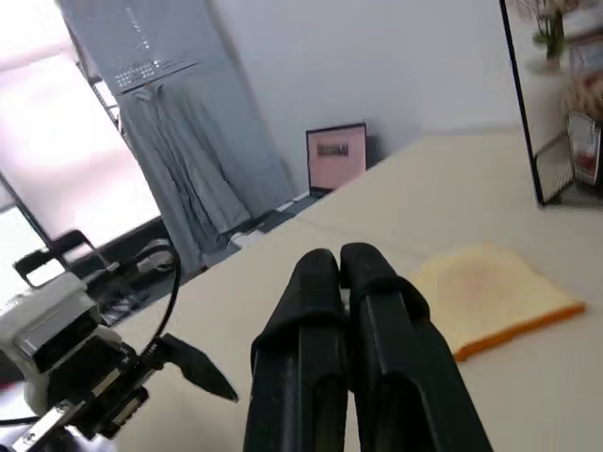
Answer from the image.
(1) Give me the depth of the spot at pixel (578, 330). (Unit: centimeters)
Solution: Approximately 26.8 centimeters.
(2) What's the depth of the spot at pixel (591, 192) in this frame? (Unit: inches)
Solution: Around 15.3 inches.
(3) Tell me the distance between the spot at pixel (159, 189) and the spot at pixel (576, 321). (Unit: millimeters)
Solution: They're about 1234 millimeters apart.
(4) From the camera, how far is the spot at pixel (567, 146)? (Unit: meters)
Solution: That's 0.405 meters.
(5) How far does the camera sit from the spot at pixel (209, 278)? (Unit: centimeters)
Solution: 65.6 centimeters or so.
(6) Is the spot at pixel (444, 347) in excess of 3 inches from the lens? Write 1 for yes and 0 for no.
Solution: 0
